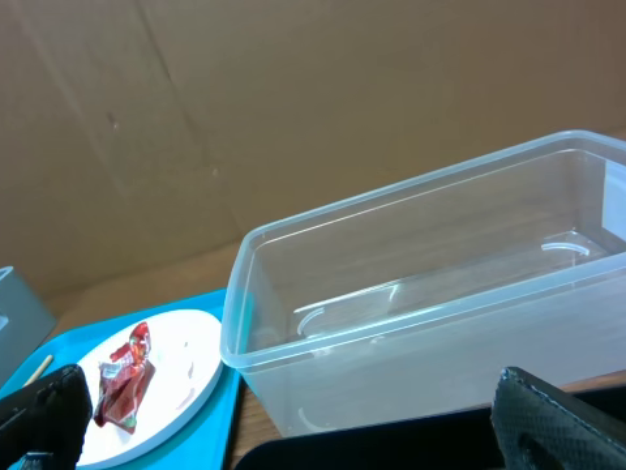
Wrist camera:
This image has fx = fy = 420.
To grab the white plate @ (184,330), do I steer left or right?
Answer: left
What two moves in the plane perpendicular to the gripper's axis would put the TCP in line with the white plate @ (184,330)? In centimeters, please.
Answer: 11 left, then 21 down
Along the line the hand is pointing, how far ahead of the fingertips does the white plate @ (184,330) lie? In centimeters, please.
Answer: 29
